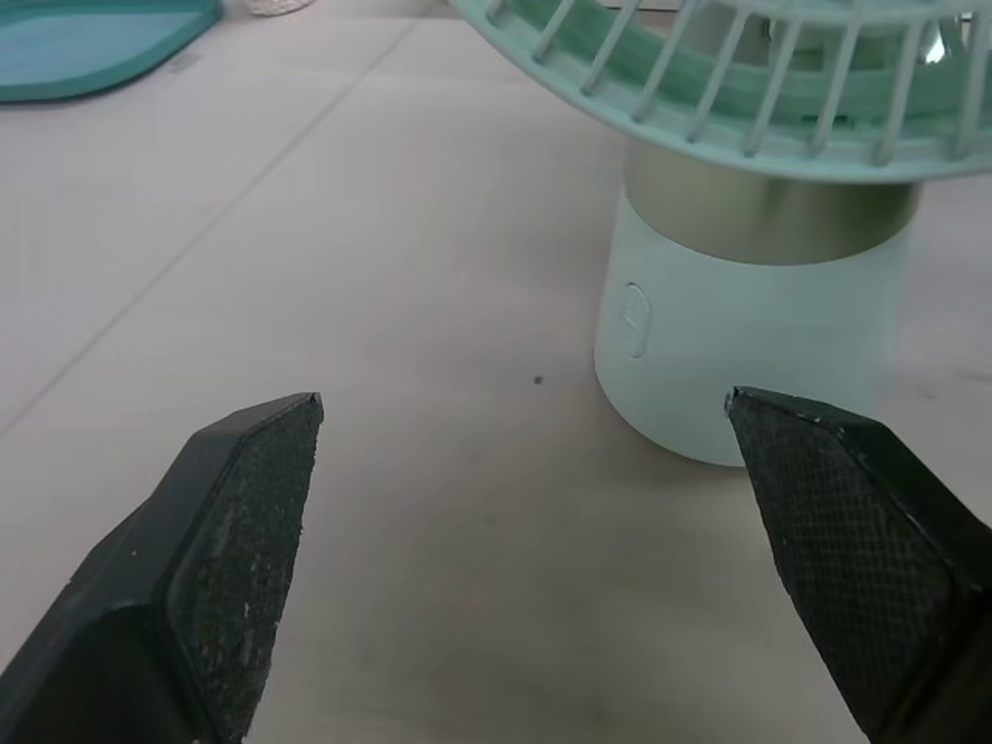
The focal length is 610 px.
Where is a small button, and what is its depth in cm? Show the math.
Location: (634, 320)
Opposite edges: (635, 284), (635, 357)
Size in pixels = 357 - 284 = 73 px
Actual size: about 1.8 cm
Distance from the camera = focal length * actual size / size in pixels = 610 * 1.8 / 73 = 15.0 cm
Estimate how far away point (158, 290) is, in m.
0.240
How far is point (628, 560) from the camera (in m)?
0.139
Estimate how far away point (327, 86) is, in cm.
34.5
